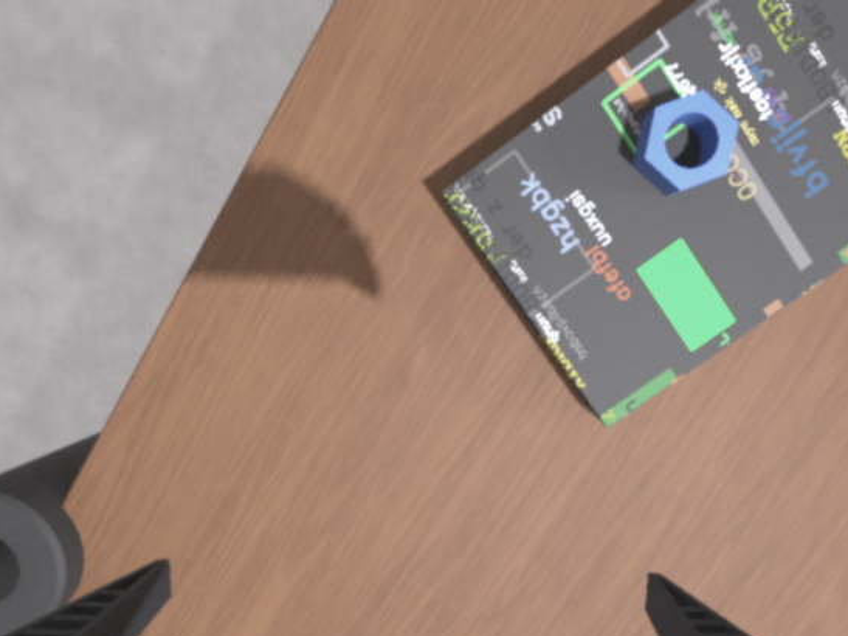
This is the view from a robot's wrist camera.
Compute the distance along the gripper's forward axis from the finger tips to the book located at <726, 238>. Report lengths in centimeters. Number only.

18

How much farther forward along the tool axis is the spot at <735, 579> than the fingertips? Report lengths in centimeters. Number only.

21

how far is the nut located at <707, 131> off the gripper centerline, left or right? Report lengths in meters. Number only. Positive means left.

-0.13

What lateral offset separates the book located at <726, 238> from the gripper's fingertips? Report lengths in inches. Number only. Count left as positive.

-6

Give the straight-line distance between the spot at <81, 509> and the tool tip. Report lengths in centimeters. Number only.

30

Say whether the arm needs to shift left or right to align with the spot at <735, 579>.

right

